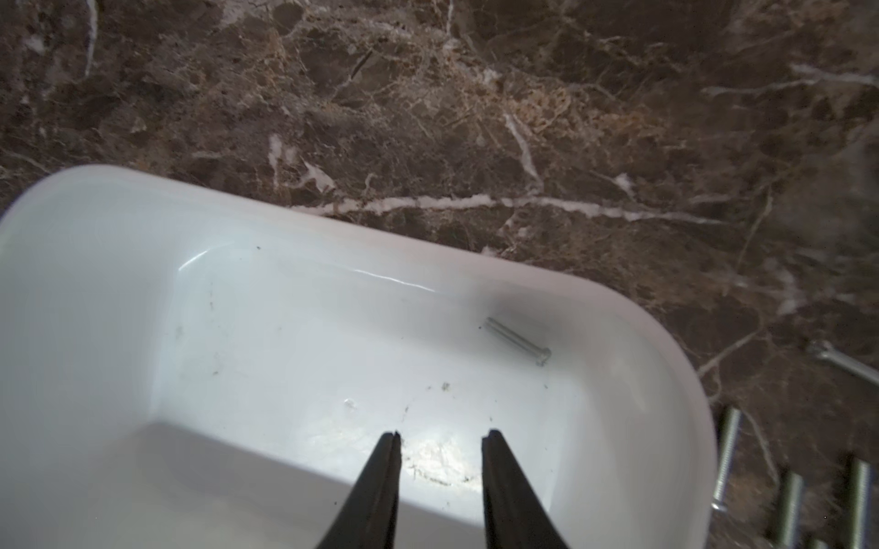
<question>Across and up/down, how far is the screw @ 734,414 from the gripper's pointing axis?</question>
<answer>right by 13.5 cm / down by 2.8 cm</answer>
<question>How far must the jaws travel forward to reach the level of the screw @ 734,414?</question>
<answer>around 3.8 cm</answer>
